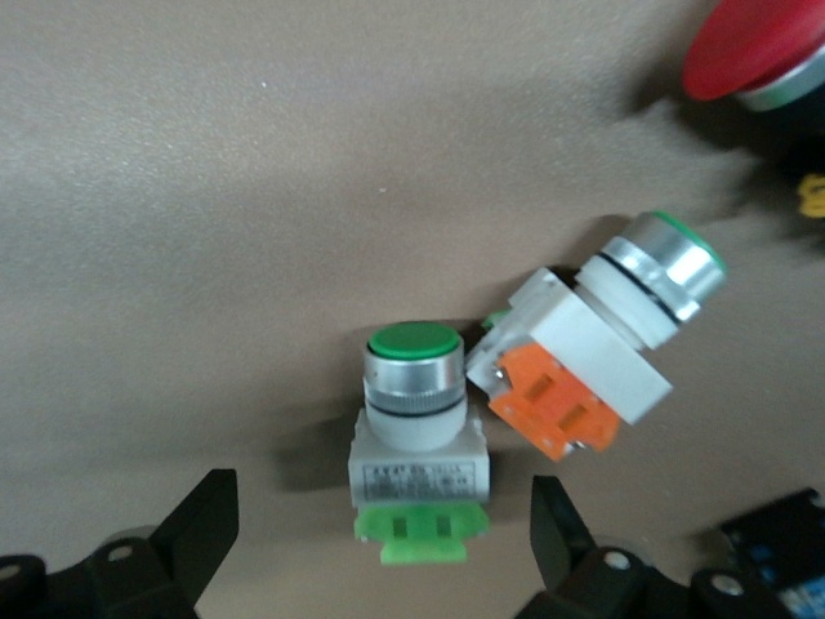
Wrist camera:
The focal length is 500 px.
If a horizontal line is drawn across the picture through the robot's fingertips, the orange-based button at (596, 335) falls above it.
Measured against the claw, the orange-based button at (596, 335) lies right.
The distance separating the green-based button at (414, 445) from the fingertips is 5 cm.
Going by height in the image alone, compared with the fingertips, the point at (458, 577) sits lower.
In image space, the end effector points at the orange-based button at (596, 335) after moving up.
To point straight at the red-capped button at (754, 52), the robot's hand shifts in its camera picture up.
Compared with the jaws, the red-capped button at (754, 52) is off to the right.
